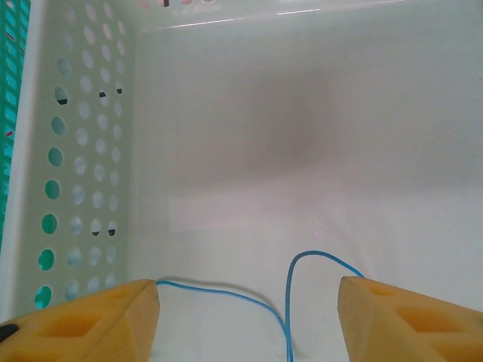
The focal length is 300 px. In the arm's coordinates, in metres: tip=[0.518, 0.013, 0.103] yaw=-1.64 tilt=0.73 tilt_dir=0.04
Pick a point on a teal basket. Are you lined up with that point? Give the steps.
Teal basket: pixel (16, 56)
Where the gripper would land if it went straight down: (261, 279)
Error right in the image ~ -0.135 m
Error up in the image ~ 0.127 m
Image right, in the arm's axes = (cos(yaw), sin(yaw)) = (cos(-1.64), sin(-1.64)) = (-0.069, -0.998)
Image up, in the arm's axes = (-sin(yaw), cos(yaw)) = (0.998, -0.069)
Move = error right * image right + error up * image up = -0.135 * (-0.069, -0.998) + 0.127 * (0.998, -0.069) = (0.136, 0.126) m
Goal = tip + move = (0.518, 0.013) + (0.136, 0.126) = (0.654, 0.139) m
Length of the move = sqrt(0.136**2 + 0.126**2) = 0.185 m
Lined up (within 0.02 m)? 0.185 >= 0.02, so no
